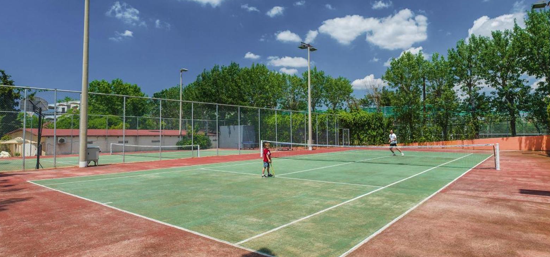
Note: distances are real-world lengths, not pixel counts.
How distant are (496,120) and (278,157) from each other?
2623cm

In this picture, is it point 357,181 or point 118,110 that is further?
point 118,110

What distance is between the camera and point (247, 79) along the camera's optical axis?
51.3 metres

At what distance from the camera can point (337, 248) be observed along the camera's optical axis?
196 inches

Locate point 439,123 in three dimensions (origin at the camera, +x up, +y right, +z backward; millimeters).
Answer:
(612, 19608, -36700)

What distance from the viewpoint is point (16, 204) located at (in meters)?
8.61

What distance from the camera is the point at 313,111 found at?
169 feet

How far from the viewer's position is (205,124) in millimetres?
30512

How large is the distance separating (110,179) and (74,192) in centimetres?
291

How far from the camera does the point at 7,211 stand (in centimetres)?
788

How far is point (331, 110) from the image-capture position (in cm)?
4725

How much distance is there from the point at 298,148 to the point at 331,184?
823 inches

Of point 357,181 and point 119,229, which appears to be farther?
point 357,181

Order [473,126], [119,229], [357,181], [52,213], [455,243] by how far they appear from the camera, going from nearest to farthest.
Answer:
[455,243]
[119,229]
[52,213]
[357,181]
[473,126]

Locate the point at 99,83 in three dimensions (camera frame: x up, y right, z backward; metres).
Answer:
(8.70, -33.45, -63.57)

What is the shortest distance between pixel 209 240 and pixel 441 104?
1477 inches

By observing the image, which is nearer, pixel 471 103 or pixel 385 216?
pixel 385 216

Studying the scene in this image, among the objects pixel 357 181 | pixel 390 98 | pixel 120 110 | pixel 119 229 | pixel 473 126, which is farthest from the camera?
pixel 120 110

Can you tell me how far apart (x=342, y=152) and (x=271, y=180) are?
635 inches

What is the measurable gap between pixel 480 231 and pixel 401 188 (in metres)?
4.27

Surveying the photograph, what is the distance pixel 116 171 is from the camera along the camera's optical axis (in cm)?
1541

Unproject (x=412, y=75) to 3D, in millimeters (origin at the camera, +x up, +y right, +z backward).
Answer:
(6956, 18138, -40621)

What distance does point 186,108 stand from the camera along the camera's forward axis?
3201cm
